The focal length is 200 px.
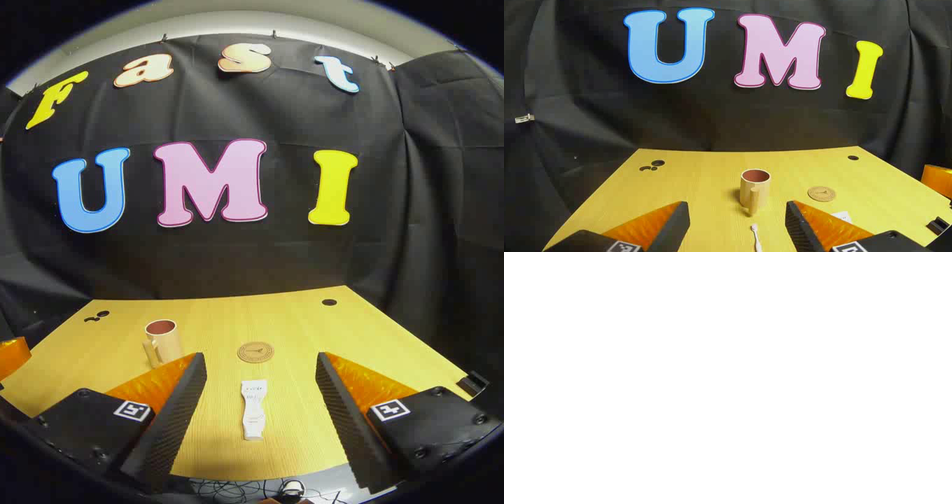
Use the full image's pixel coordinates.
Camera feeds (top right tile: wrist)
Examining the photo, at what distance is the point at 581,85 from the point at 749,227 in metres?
0.824

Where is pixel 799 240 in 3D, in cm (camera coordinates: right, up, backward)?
(4.5, -8.6, -10.1)

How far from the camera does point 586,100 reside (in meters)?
0.650

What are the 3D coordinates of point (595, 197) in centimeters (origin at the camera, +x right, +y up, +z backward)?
(-37.7, -23.2, -42.4)

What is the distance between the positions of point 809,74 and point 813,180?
0.444 metres

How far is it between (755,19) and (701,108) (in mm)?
423

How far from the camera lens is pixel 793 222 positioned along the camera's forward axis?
11.7cm

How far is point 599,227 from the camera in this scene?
1.046 ft

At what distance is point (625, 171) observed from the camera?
59.4 centimetres

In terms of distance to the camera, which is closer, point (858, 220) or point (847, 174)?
point (858, 220)

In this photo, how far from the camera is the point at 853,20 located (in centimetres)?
57.7

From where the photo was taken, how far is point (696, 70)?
0.652 meters

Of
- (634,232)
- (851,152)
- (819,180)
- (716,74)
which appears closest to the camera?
(634,232)

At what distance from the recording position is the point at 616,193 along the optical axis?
0.461 m

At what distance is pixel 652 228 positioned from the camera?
100 mm

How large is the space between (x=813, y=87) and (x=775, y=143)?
1.008 feet

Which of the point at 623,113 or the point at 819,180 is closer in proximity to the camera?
the point at 819,180
